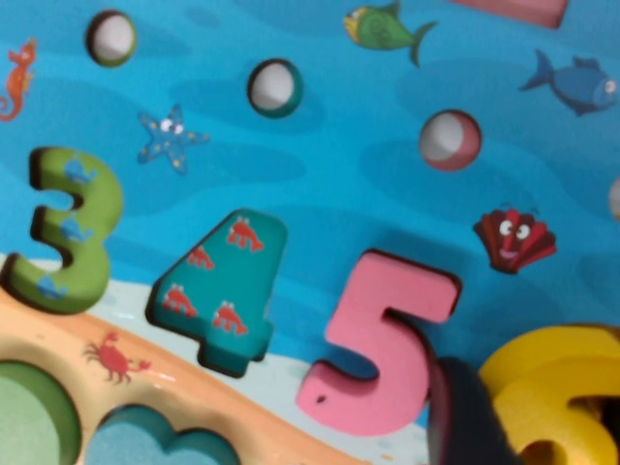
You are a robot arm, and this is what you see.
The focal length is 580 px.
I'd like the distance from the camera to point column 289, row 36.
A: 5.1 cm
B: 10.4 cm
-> B
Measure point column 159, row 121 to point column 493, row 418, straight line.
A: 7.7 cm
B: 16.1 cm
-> A
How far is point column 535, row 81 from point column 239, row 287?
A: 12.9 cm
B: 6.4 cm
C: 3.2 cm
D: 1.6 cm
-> B
